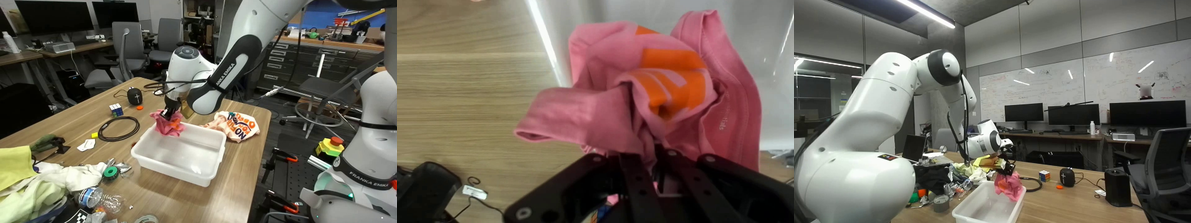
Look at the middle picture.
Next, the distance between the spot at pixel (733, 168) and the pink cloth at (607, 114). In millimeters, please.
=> 69 mm
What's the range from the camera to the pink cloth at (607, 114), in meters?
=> 0.132 m
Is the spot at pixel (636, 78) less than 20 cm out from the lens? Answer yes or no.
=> yes
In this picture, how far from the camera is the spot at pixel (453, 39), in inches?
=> 12.7 in
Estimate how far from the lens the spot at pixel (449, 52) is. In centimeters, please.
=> 33.7 cm
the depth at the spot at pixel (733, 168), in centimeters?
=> 11.2 cm
